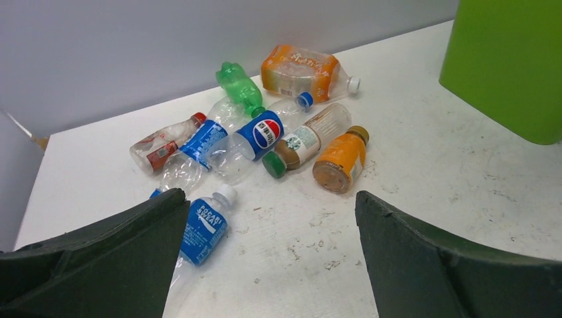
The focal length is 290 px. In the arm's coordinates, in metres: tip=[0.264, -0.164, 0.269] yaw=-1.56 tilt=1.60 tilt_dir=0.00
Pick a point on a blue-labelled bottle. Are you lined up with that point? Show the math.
Blue-labelled bottle: at (201, 228)
Spot straight below the gripper: (299, 317)
Offset right in the picture ≈ -0.122 m
Offset up in the picture ≈ 0.096 m
Picture right, in the arm's axes = (cos(yaw), sin(yaw)) = (cos(-1.56), sin(-1.56)) = (0.011, -1.000)
Picture up, in the arm's axes = (-sin(yaw), cos(yaw)) = (1.000, 0.011)
Move = offset right × picture right + offset up × picture up = -0.122 × (0.011, -1.000) + 0.096 × (1.000, 0.011) = (0.095, 0.123) m
Goal = tip + move = (0.264, -0.164) + (0.095, 0.123) = (0.359, -0.041) m
Length of the move = √(0.095² + 0.123²) = 0.155 m
Lined up (within 0.02 m)? 0.155 ≥ 0.02, so no
